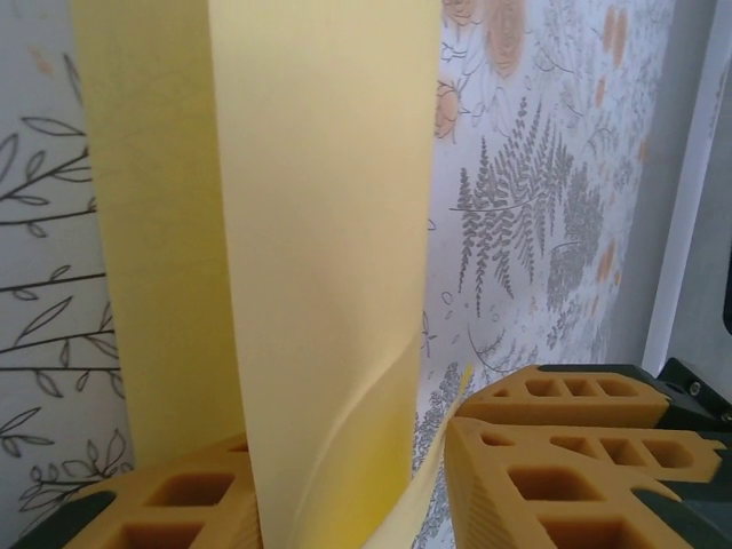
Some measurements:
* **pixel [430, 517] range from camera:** 0.203 m
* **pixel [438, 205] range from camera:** 0.155 m
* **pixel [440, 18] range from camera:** 0.136 m
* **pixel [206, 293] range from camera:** 0.082 m
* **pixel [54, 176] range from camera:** 0.065 m
